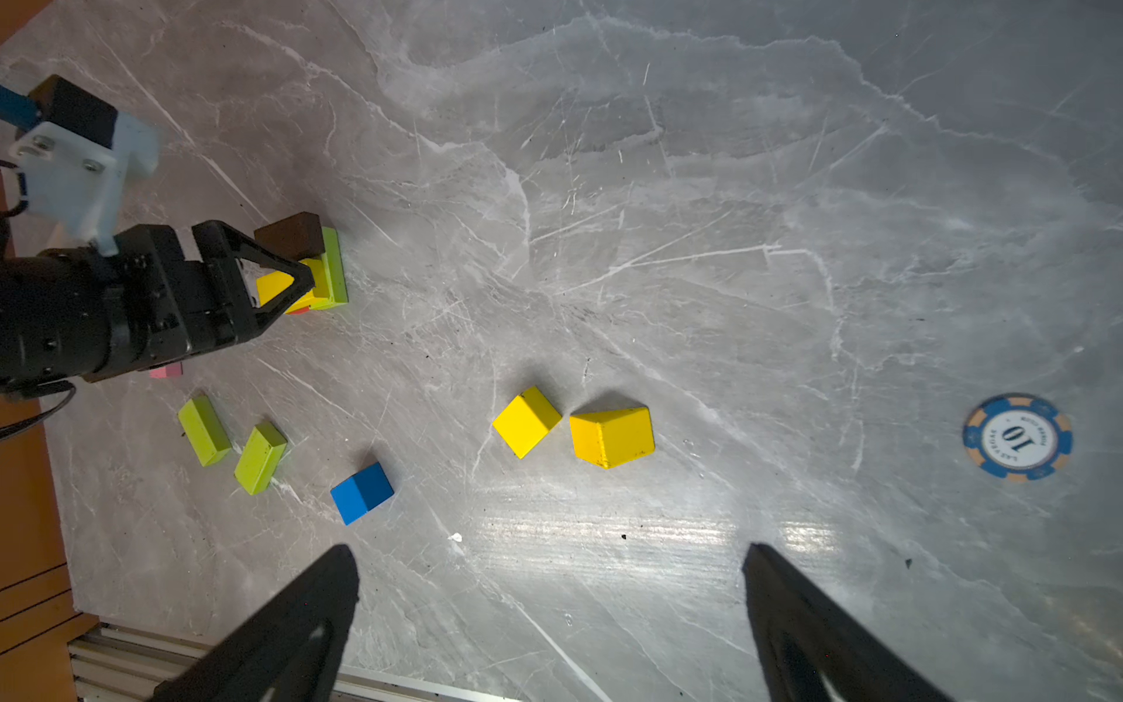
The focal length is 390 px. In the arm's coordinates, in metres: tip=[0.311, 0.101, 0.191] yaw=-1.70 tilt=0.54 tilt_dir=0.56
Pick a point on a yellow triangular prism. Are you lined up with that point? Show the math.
Yellow triangular prism: pixel (611, 436)
Spot straight below the gripper: (639, 406)
Gap right in the picture ≈ -0.014 m
Gap up in the picture ≈ -0.014 m
Picture right, in the arm's axes = (cos(yaw), sin(yaw)) = (cos(-1.70), sin(-1.70)) = (-0.129, -0.992)
Picture up, in the arm's axes = (-sin(yaw), cos(yaw)) = (0.992, -0.129)
Move = gap right × picture right + gap up × picture up = -0.014 × (-0.129, -0.992) + (-0.014) × (0.992, -0.129) = (-0.012, 0.016) m
Goal = tip + move = (0.311, 0.101) + (-0.012, 0.016) = (0.299, 0.117) m
Length of the move = √((-0.012)² + 0.016²) = 0.02000 m
Lined up (within 0.02 m)? 0.02000 ≥ 0.02, so no
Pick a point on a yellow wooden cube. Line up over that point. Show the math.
Yellow wooden cube: pixel (526, 422)
Spot straight below the gripper: (639, 406)
Gap right in the picture ≈ -0.068 m
Gap up in the picture ≈ -0.009 m
Picture right, in the arm's axes = (cos(yaw), sin(yaw)) = (cos(-1.70), sin(-1.70)) = (-0.129, -0.992)
Picture up, in the arm's axes = (-sin(yaw), cos(yaw)) = (0.992, -0.129)
Move = gap right × picture right + gap up × picture up = -0.068 × (-0.129, -0.992) + (-0.009) × (0.992, -0.129) = (0.000, 0.069) m
Goal = tip + move = (0.311, 0.101) + (0.000, 0.069) = (0.311, 0.170) m
Length of the move = √(0.000² + 0.069²) = 0.069 m
Lined up before moving (within 0.02 m)? 0.069 ≥ 0.02, so no
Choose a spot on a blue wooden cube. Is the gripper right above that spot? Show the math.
Blue wooden cube: pixel (362, 491)
Spot straight below the gripper: (639, 406)
Gap right in the picture ≈ -0.212 m
Gap up in the picture ≈ -0.074 m
Picture right, in the arm's axes = (cos(yaw), sin(yaw)) = (cos(-1.70), sin(-1.70)) = (-0.129, -0.992)
Picture up, in the arm's axes = (-sin(yaw), cos(yaw)) = (0.992, -0.129)
Move = gap right × picture right + gap up × picture up = -0.212 × (-0.129, -0.992) + (-0.074) × (0.992, -0.129) = (-0.046, 0.220) m
Goal = tip + move = (0.311, 0.101) + (-0.046, 0.220) = (0.265, 0.321) m
Length of the move = √((-0.046)² + 0.220²) = 0.225 m
Lined up (within 0.02 m)? 0.225 ≥ 0.02, so no
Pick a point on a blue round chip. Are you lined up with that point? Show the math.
Blue round chip: pixel (1017, 436)
Spot straight below the gripper: (639, 406)
Gap right in the picture ≈ 0.186 m
Gap up in the picture ≈ -0.001 m
Picture right, in the arm's axes = (cos(yaw), sin(yaw)) = (cos(-1.70), sin(-1.70)) = (-0.129, -0.992)
Picture up, in the arm's axes = (-sin(yaw), cos(yaw)) = (0.992, -0.129)
Move = gap right × picture right + gap up × picture up = 0.186 × (-0.129, -0.992) + (-0.001) × (0.992, -0.129) = (-0.025, -0.184) m
Goal = tip + move = (0.311, 0.101) + (-0.025, -0.184) = (0.286, -0.083) m
Length of the move = √((-0.025)² + (-0.184)²) = 0.186 m
Lined up (within 0.02 m)? 0.186 ≥ 0.02, so no
